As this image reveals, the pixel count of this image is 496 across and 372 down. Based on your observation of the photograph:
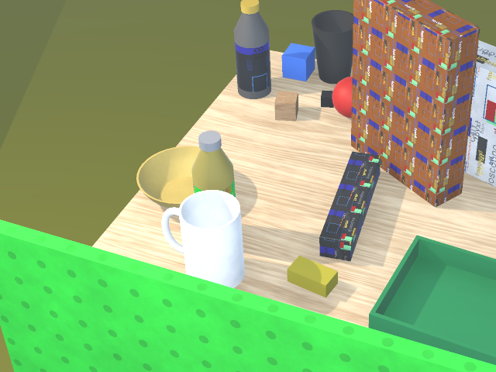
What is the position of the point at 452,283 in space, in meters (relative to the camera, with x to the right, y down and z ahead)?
(0.273, 0.130, 1.318)

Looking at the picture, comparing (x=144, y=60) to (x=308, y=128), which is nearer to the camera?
(x=308, y=128)

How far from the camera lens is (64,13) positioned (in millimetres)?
3711

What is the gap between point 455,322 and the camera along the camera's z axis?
1263mm

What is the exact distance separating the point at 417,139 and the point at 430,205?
0.10m

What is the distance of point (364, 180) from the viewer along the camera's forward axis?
144.3cm

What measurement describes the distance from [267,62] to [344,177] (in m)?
0.30

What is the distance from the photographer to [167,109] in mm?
3180

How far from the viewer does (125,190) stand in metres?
2.87

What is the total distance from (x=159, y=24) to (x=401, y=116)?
2309 millimetres

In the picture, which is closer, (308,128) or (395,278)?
(395,278)

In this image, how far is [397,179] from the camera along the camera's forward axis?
4.912 ft

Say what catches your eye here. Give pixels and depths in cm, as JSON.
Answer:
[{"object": "cup", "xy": [333, 44], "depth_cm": 165.1}, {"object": "block", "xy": [312, 276], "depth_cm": 131.4}]

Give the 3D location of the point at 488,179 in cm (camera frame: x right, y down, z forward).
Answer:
(35.9, -1.0, 147.5)

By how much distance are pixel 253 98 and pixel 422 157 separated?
376 millimetres

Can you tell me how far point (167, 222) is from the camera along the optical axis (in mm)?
1339

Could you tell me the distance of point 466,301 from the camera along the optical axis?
4.237 feet

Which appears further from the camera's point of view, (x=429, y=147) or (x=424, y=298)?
(x=429, y=147)
